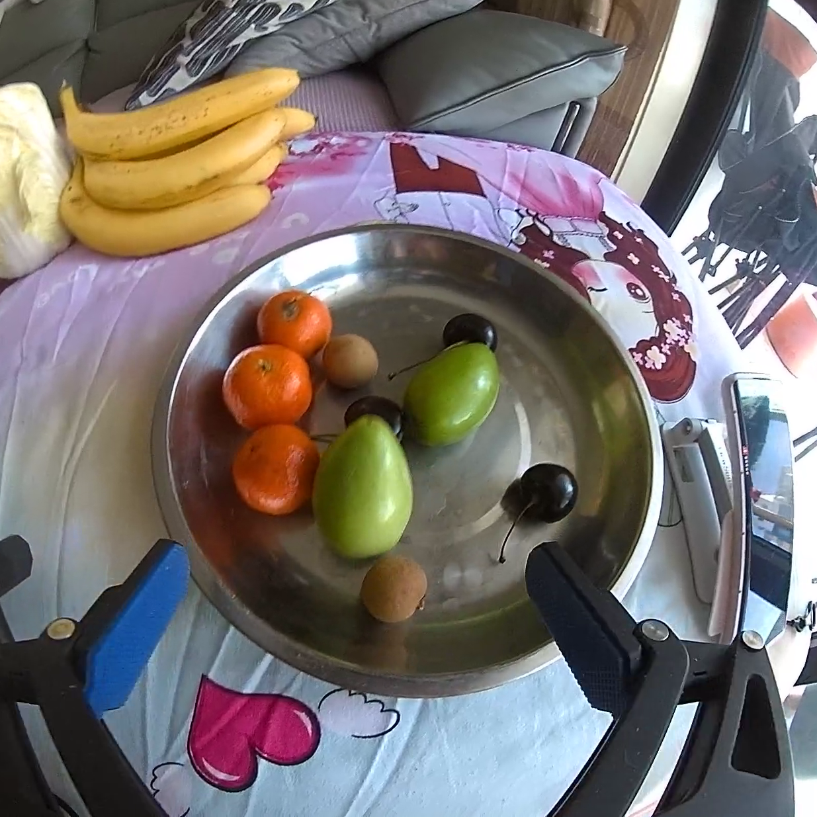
Question: The green fruit at (363, 487) width? Say it as you would aloud.
Answer: four centimetres

Question: depth from camera for the green fruit at (363, 487)
Say it as you would aloud.
Answer: fourteen centimetres

